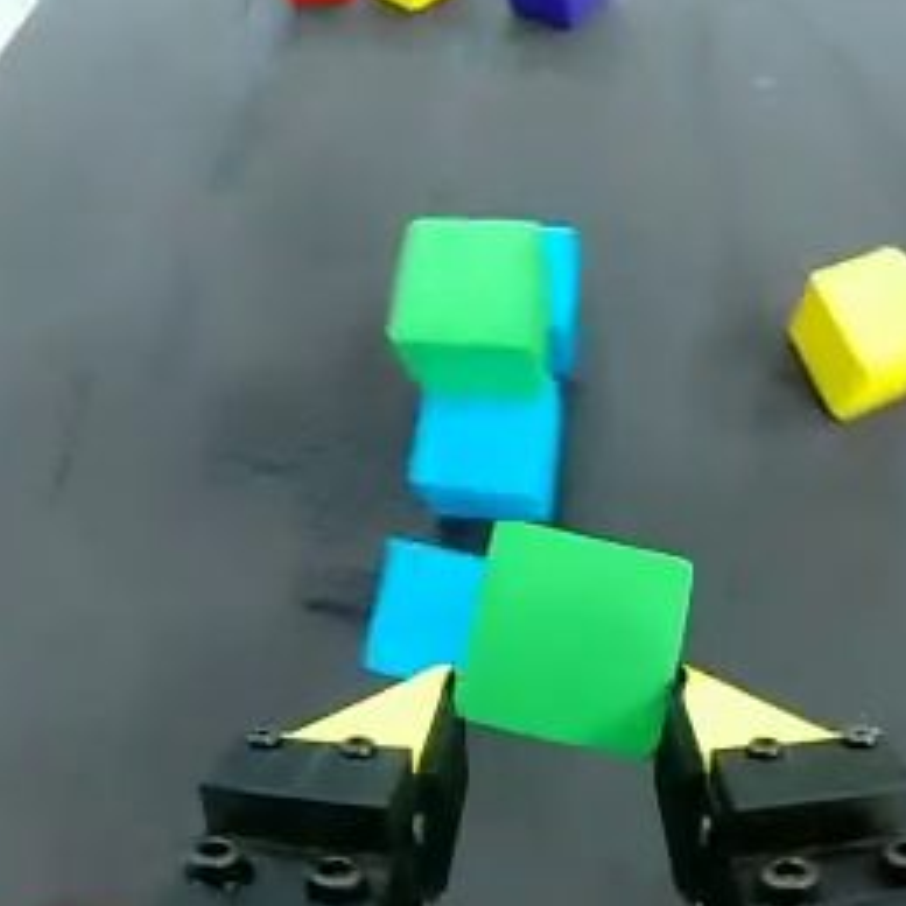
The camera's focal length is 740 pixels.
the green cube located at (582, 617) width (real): 3.0 cm.
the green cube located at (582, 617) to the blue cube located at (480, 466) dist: 6.9 cm.
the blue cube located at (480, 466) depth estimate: 16.9 cm.
